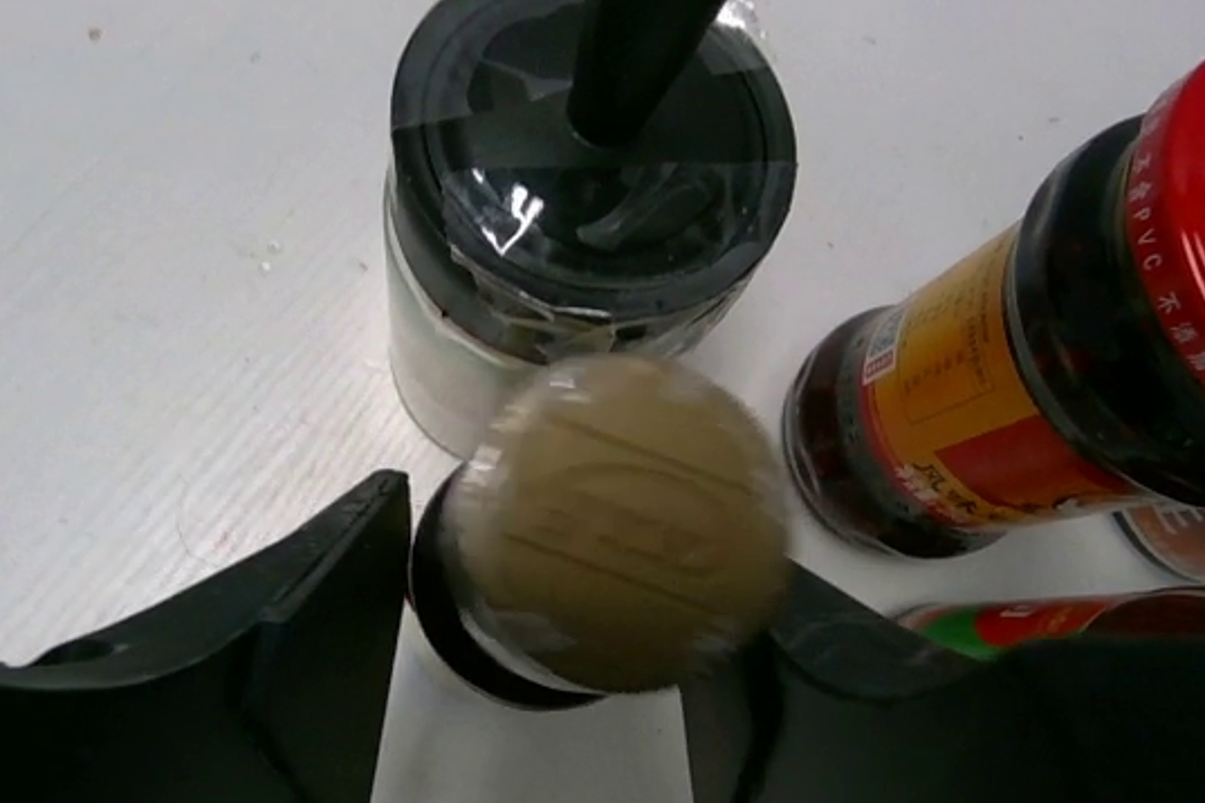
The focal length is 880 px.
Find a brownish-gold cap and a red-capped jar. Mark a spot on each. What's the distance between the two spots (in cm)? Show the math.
Brownish-gold cap: pixel (618, 505), depth ≈ 7.1 cm
Red-capped jar: pixel (1107, 360), depth ≈ 12.7 cm
Offset in the image plane ≈ 7.6 cm
Depth offset = 12.7 - 7.1 = 5.6 cm
Total distance = √(offset in the image plane² + depth offset²) = √(7.6² + 5.6²) = 9.4 cm
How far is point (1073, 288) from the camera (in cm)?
13.0
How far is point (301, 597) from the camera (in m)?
0.092
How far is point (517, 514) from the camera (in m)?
0.070
